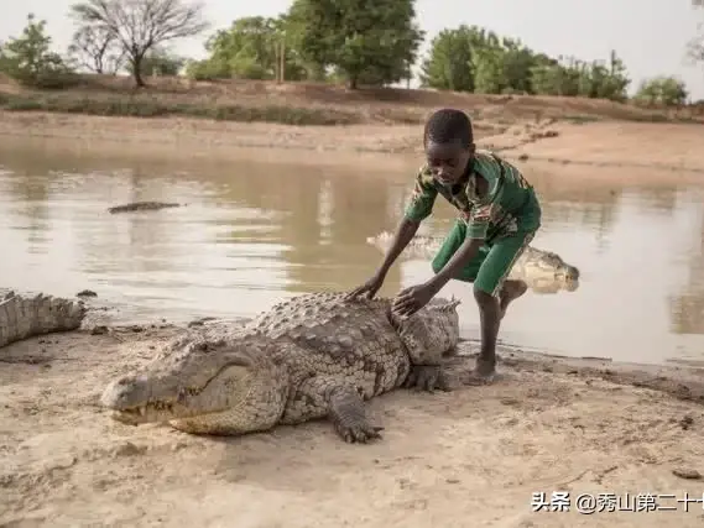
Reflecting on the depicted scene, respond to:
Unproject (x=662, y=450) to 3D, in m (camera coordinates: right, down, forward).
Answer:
(1.27, 0.76, 3.35)

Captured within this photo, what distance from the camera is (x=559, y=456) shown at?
3270 mm

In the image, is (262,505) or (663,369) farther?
(663,369)

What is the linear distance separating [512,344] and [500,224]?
134cm

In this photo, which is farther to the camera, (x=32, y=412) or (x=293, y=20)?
(x=293, y=20)

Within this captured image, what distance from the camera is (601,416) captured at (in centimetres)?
378

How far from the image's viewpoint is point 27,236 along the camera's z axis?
8617 millimetres

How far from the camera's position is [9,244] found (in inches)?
320

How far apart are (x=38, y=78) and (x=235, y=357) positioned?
40311 mm

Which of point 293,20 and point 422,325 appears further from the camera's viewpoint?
point 293,20

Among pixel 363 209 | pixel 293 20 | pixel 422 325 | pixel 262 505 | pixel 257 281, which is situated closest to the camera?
pixel 262 505

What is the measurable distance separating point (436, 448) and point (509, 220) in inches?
57.9

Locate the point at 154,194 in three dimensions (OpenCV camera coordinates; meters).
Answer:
(-3.20, -1.12, 13.26)

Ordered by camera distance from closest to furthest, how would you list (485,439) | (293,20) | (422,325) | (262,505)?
1. (262,505)
2. (485,439)
3. (422,325)
4. (293,20)

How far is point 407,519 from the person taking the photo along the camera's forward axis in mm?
2687

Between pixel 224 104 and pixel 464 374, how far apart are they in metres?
32.4

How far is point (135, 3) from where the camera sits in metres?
48.5

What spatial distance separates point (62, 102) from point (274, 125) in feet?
31.1

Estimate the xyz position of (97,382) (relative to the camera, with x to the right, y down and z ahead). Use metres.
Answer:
(-1.26, 0.59, 4.05)

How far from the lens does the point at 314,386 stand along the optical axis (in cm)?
369

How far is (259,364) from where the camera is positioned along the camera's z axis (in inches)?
136

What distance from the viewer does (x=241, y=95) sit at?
1566 inches

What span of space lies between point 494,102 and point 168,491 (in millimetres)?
39930
